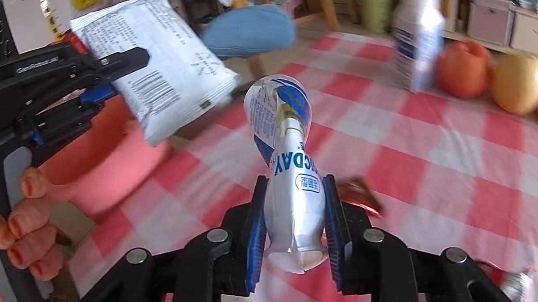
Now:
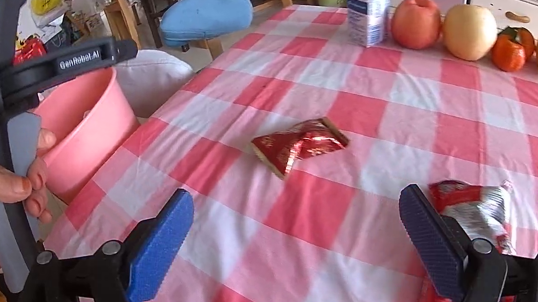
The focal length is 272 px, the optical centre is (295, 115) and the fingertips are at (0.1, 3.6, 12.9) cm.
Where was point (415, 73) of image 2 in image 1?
[458, 128]
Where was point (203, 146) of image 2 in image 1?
[236, 194]
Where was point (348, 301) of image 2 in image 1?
out of view
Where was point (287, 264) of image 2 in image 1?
out of view
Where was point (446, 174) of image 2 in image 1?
[475, 249]
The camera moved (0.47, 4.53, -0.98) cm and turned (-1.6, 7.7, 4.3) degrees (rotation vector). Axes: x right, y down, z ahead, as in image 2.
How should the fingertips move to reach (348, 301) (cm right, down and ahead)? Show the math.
Match in image 1: out of view, so can't triangulate
Depth ~ 14.2 cm
Right of the camera ~ 3.3 cm
Down from the camera ~ 11.9 cm
Offset = (right, down, depth) - fingertips = (3.3, 11.9, 14.2) - (0.1, 3.6, 12.9) = (3.2, 8.3, 1.3) cm
Between the fingers? no
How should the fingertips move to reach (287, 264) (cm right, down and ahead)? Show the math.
Match in image 1: out of view, so can't triangulate
Depth ~ 16.8 cm
Right of the camera ~ -0.6 cm
Down from the camera ~ 10.3 cm
Offset = (right, down, depth) - fingertips = (-0.6, 10.3, 16.8) - (0.1, 3.6, 12.9) = (-0.7, 6.7, 3.9) cm
Between the fingers? no
